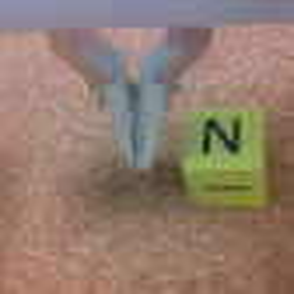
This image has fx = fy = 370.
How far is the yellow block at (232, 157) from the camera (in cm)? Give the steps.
Actual size ≈ 3.0 cm
Edges: (187, 157), (264, 157)
Size in the image = 264 - 187 = 77 px
Depth = focal length × actual size / size in the image = 370 × 3.0 / 77 = 14.4 cm
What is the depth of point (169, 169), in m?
0.20
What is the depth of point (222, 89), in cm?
22.5
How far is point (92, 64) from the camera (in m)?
0.14
